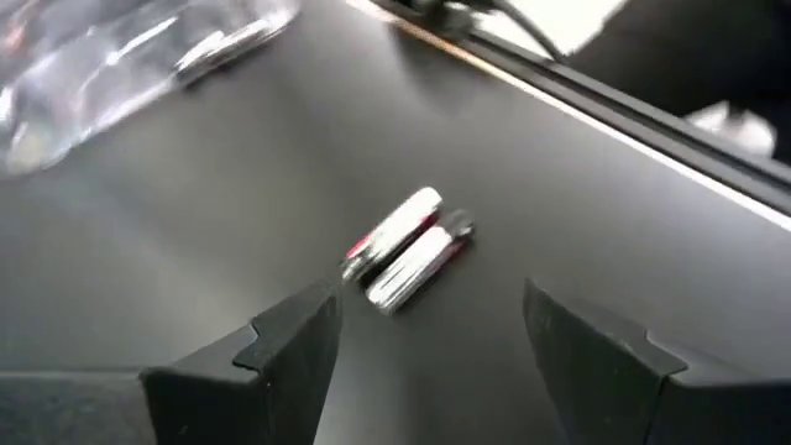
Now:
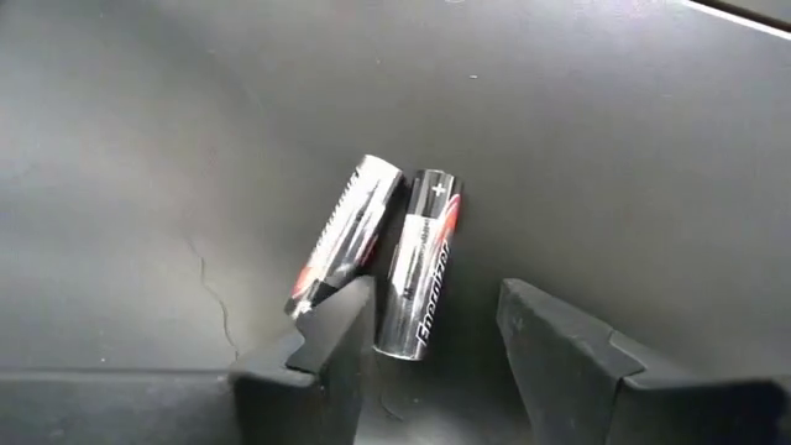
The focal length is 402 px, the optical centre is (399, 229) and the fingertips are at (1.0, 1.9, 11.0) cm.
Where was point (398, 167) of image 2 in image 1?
[442, 200]
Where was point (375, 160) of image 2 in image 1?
[430, 190]
